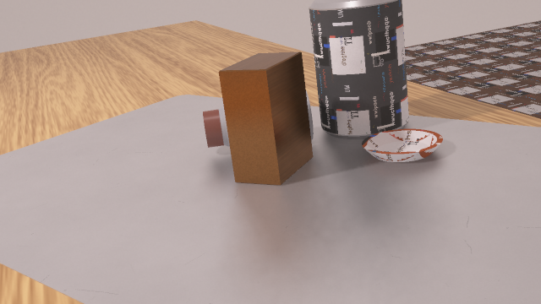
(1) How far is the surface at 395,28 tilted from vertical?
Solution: 0 deg.
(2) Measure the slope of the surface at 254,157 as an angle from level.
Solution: 90 deg.
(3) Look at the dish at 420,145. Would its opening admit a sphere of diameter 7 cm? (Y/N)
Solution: N.
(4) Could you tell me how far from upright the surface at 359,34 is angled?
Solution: 0 deg.
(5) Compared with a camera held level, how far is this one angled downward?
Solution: 18 deg.
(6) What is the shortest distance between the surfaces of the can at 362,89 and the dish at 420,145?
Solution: 1 cm.
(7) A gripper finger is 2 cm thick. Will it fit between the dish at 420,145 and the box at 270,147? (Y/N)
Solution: Y.
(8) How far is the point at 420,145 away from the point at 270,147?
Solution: 12 cm.
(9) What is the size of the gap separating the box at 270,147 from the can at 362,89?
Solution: 4 cm.
